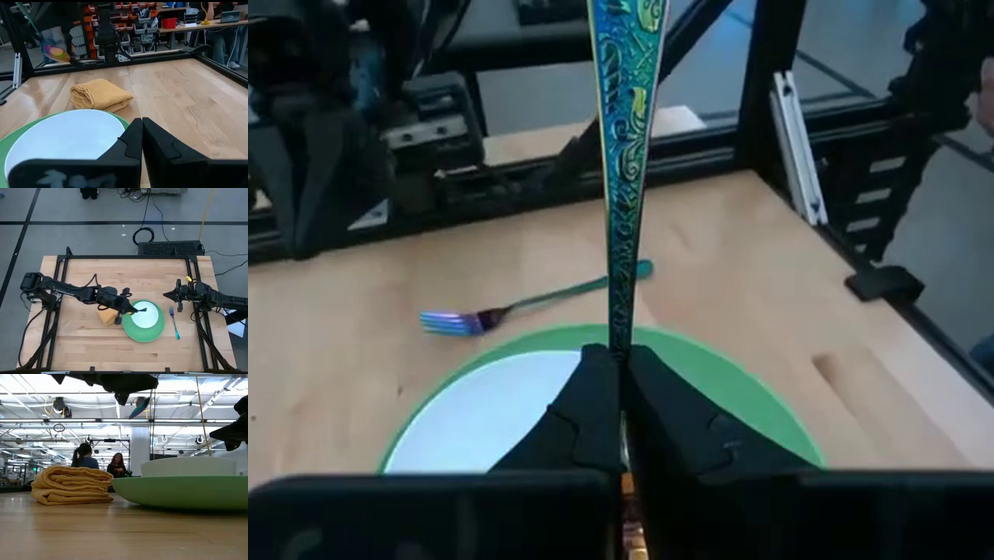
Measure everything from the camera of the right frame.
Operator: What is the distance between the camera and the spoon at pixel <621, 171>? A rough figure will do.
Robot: 9 cm
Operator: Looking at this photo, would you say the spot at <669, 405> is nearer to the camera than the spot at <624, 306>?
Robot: Yes
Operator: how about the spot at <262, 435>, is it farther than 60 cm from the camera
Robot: No
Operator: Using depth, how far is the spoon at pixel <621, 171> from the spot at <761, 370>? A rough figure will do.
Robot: 32 cm
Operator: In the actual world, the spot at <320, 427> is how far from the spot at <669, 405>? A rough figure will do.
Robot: 35 cm
